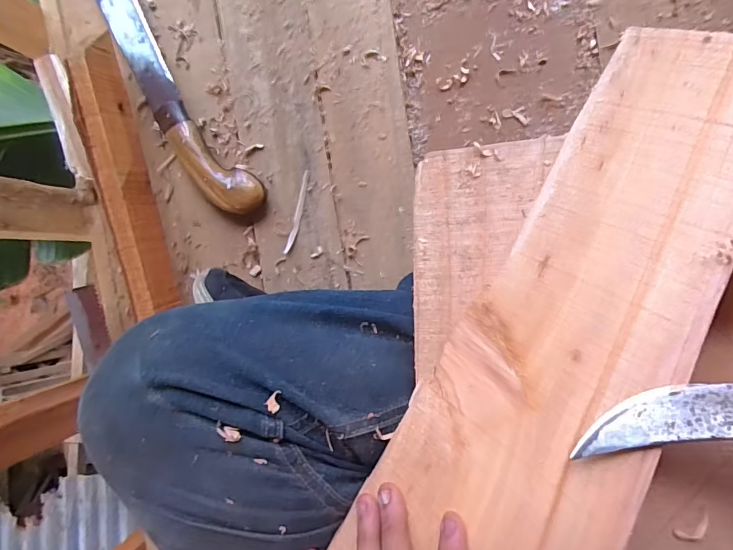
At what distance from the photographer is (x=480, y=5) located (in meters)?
0.440

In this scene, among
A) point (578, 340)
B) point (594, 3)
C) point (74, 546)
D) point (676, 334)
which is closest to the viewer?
point (676, 334)

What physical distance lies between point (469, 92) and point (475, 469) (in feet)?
1.158

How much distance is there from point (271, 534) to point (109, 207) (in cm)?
32.0

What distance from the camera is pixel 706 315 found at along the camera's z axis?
0.208 m

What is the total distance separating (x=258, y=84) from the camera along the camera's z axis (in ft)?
1.546

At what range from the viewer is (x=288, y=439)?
0.257 m

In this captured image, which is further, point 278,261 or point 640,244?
point 278,261

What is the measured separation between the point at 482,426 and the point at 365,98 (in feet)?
1.123

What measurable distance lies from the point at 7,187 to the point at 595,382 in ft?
1.657

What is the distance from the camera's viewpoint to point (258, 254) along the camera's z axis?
489mm

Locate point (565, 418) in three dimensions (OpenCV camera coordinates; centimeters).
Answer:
(9.9, 7.1, 22.7)

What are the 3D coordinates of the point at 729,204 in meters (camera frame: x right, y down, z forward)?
(0.171, -0.033, 0.214)

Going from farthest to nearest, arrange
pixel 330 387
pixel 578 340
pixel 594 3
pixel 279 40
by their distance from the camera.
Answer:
pixel 279 40, pixel 594 3, pixel 330 387, pixel 578 340

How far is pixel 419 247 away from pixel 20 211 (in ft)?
1.271

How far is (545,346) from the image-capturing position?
0.243 metres

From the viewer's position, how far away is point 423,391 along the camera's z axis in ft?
0.915

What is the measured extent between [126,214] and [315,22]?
26.9 cm

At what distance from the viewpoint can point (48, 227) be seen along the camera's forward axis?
18.30 inches

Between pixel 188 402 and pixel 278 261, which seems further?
pixel 278 261

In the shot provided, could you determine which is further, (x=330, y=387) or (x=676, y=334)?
(x=330, y=387)

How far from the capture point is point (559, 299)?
0.245 meters

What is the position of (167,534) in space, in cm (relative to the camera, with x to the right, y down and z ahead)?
(-11.7, 15.2, 26.6)
